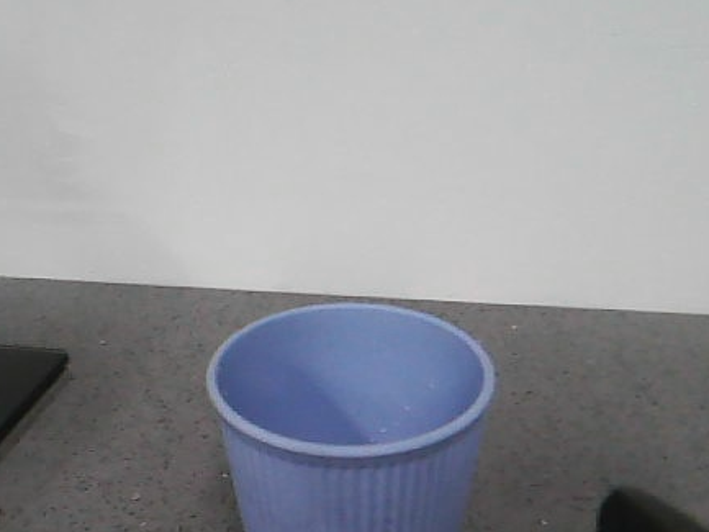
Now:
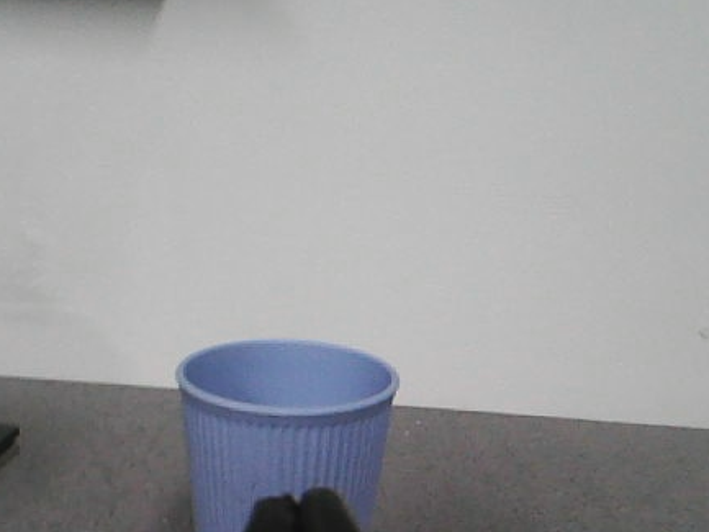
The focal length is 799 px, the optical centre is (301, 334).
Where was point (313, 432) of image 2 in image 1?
[381, 472]
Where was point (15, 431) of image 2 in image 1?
[63, 358]
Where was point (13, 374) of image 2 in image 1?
[65, 276]
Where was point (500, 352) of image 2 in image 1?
[615, 239]
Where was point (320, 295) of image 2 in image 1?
[397, 179]
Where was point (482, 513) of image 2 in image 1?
[591, 458]
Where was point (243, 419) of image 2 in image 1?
[289, 457]
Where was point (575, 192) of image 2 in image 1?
out of view
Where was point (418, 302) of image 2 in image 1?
[516, 182]
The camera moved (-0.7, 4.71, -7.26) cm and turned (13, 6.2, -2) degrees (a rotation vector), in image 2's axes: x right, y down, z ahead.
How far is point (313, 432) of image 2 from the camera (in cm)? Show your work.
Match in image 1: (381, 472)
Lens distortion: small
Corrected for the turn = (381, 472) rotated by (-13, -6.2, 2) degrees = (288, 670)
Disparity in y = 670 - 432 = 238 px
Pixels from centre = 670 - 334 = 336 px
Depth = (focal length * move down - pixels from centre * move ahead) / disparity = (799 * 4.71 - 336 * (-7.26)) / 238 = (3763.29 - (-2439.36)) / 238 = 6202.65 / 238 = 26.1 cm
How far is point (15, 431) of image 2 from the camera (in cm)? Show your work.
Match in image 1: (63, 358)
Lens distortion: small
Corrected for the turn = (63, 358) rotated by (-13, -6.2, 2) degrees = (-49, 538)
Disparity in y = 538 - 431 = 107 px
Pixels from centre = 538 - 334 = 204 px
Depth = (focal length * move down - pixels from centre * move ahead) / disparity = (799 * 4.71 - 204 * (-7.26)) / 107 = (3763.29 - (-1481.04)) / 107 = 5244.33 / 107 = 49.0 cm
